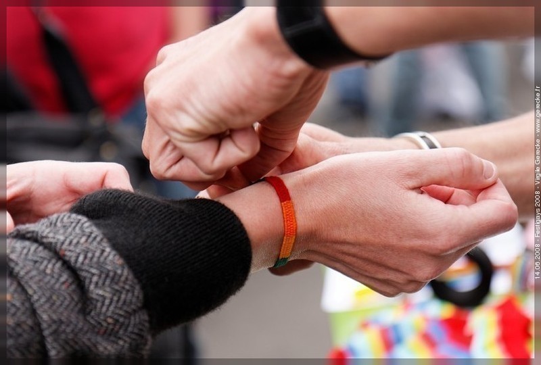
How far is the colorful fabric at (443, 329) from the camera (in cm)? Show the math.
Endpoints: (332, 349), (533, 348)
Physical size ≈ 15.5 cm
Size in the image = √((533 - 332)² + (349 - 348)²) = 201 px
Focal length ≈ 1550 px
Depth = focal length · physical size / size in the image = 1550 · 15.5 / 201 = 119.5 cm
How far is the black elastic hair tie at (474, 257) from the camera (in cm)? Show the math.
Endpoints: (437, 298), (489, 258)
Physical size ≈ 4.5 cm
Size in the image = √((489 - 437)² + (298 - 258)²) = 66 px
Depth = focal length · physical size / size in the image = 1550 · 4.5 / 66 = 105.7 cm
